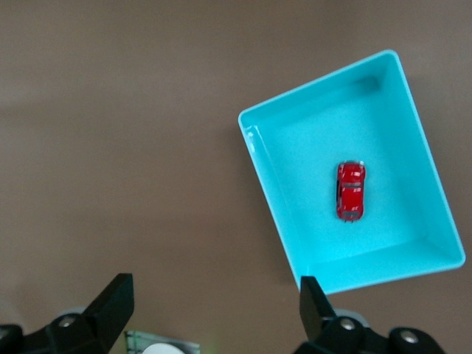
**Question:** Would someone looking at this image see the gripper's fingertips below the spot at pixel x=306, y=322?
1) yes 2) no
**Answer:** 2

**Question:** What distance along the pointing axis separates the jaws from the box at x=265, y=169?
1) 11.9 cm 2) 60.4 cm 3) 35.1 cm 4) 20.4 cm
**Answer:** 3

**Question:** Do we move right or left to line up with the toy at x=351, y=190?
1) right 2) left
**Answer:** 1

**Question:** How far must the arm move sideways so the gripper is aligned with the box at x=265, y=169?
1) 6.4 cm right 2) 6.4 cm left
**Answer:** 1

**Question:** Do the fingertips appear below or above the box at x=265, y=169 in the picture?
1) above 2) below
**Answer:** 2

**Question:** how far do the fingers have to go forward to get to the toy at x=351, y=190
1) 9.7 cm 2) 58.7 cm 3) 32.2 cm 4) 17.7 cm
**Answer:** 3

